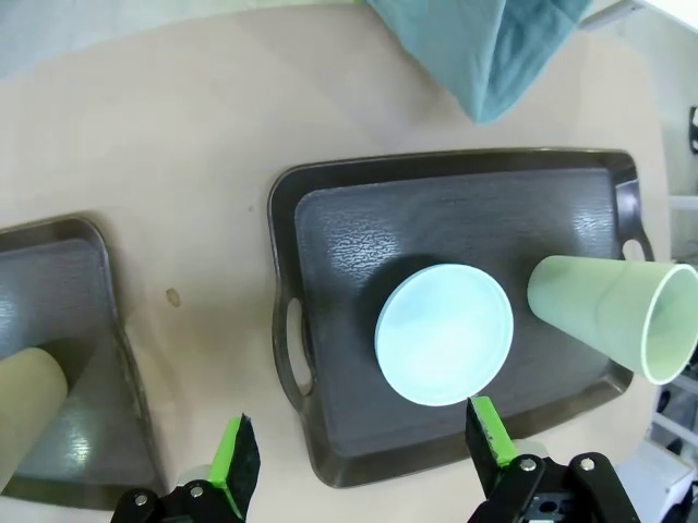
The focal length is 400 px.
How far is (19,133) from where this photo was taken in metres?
0.238

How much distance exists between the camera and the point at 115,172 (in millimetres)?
268

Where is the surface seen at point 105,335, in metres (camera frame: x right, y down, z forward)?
(-0.194, 0.053, 0.281)

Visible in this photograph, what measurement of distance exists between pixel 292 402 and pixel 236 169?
0.190 m

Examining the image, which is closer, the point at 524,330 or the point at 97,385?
the point at 97,385

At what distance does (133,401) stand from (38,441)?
0.126m

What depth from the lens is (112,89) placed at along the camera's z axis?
257mm

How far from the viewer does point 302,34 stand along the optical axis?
0.288m

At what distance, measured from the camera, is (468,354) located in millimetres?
298

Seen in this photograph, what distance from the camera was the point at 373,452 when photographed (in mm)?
351

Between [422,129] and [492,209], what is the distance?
0.097 m

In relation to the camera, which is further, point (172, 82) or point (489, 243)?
point (489, 243)

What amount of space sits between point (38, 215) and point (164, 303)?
133 millimetres

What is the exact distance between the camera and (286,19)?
282mm

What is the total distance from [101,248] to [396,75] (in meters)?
0.282

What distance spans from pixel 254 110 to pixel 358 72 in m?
0.093

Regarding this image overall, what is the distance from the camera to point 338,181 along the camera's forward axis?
303 mm

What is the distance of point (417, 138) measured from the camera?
0.322 meters

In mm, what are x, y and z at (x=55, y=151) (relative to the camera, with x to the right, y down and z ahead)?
(-233, -95, 251)

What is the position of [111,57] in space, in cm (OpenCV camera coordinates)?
(-18.8, -17.3, 25.1)
